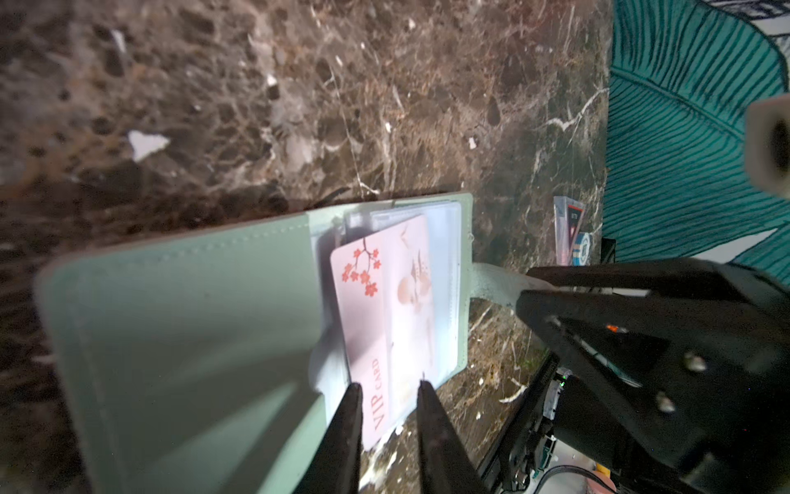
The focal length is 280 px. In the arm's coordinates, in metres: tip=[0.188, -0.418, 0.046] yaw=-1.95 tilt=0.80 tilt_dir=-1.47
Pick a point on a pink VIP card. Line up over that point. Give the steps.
Pink VIP card: at (384, 308)
Going straight down, the gripper lands at: (349, 372)
Offset right in the image ≈ 0.018 m
Offset up in the image ≈ 0.019 m
Image right, in the arm's axes = (cos(yaw), sin(yaw)) = (cos(-1.95), sin(-1.95)) = (-0.370, -0.929)
Image up, in the arm's axes = (-sin(yaw), cos(yaw)) = (0.929, -0.370)
Move = offset right × image right + offset up × image up = 0.018 × (-0.370, -0.929) + 0.019 × (0.929, -0.370) = (0.011, -0.024) m
Target = tip + move = (0.188, -0.418) + (0.011, -0.024) = (0.199, -0.442) m
Length of the move = √(0.011² + (-0.024)²) = 0.026 m
Lined up already (within 0.02 m)? 0.026 ≥ 0.02, so no
